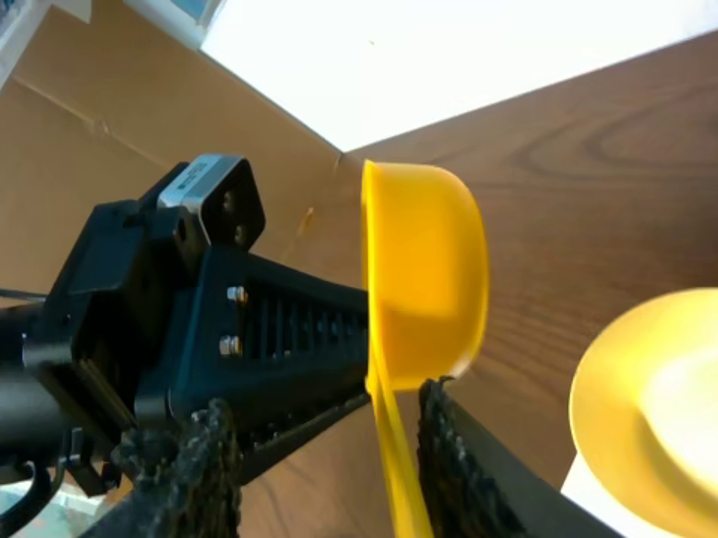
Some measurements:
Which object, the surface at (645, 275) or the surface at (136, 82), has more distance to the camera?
The surface at (136, 82), by depth.

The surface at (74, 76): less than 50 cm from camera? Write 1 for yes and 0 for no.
0

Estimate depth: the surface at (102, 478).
The surface at (102, 478) sits about 13.7 cm away.

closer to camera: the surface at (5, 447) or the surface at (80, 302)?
Going with the surface at (80, 302).

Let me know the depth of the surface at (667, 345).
Depth: 28.8 cm.

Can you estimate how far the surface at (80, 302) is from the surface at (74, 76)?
87.0 cm or so.

